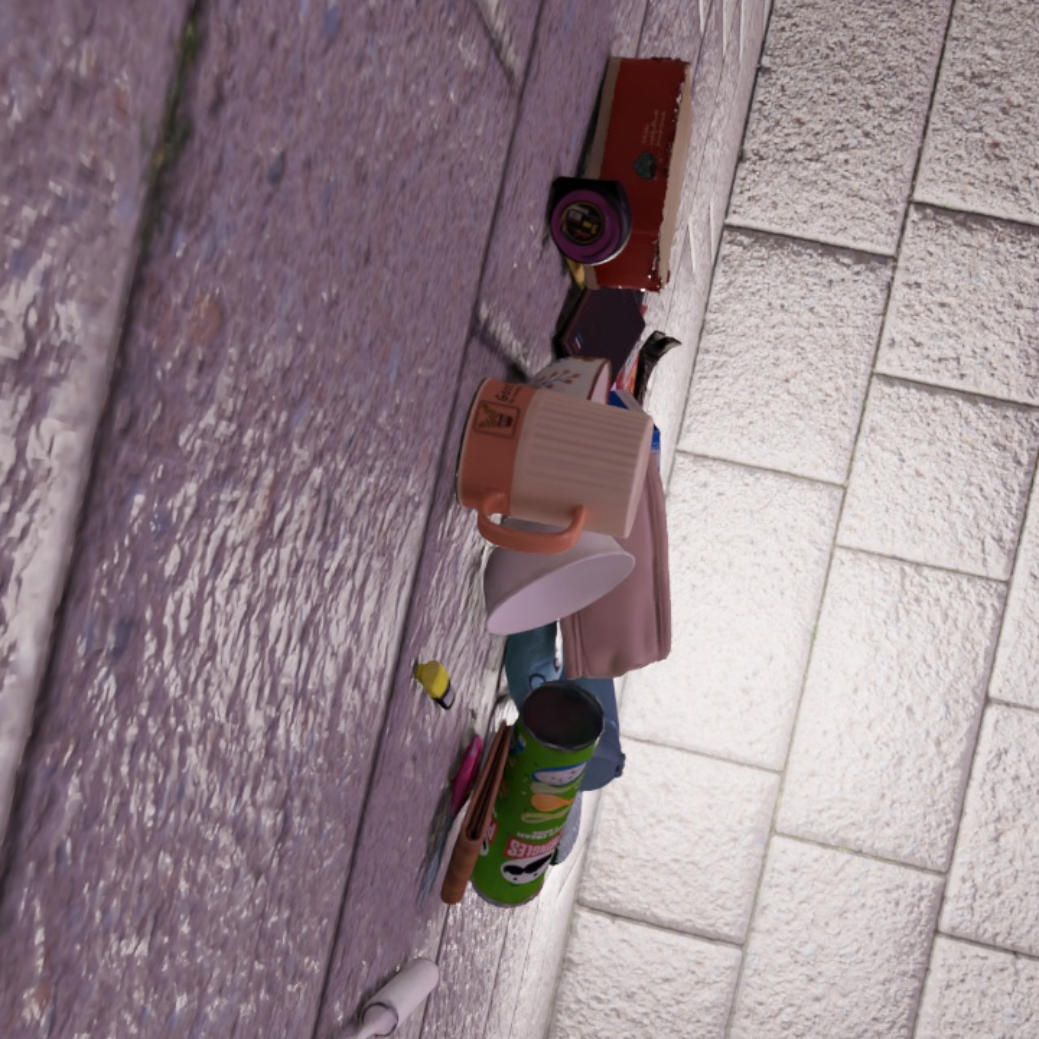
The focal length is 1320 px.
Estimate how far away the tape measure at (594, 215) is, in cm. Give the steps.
Opposite edges: (589, 178), (589, 266)
Real span across the line of sight ≈ 6.0 cm
Span in the image = 266 - 178 = 88 px
Distance = focal length · real span / span in the image = 1320 · 6.0 / 88 = 90.0 cm
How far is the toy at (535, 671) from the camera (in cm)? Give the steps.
Opposite edges: (519, 632), (519, 711)
Real span across the line of sight ≈ 6.9 cm
Span in the image = 711 - 632 = 79 px
Distance = focal length · real span / span in the image = 1320 · 6.9 / 79 = 115.3 cm
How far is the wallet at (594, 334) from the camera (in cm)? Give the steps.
Opposite edges: (643, 296), (612, 378)
Real span across the line of sight ≈ 7.2 cm
Span in the image = √((643 - 612)² + (378 - 296)²) = 88 px
Distance = focal length · real span / span in the image = 1320 · 7.2 / 88 = 108.0 cm
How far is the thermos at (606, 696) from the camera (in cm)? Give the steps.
Opposite edges: (563, 631), (588, 791)
Real span across the line of sight ≈ 15.1 cm
Span in the image = √((588 - 563)² + (791 - 631)²) = 162 px
Distance = focal length · real span / span in the image = 1320 · 15.1 / 162 = 123.0 cm
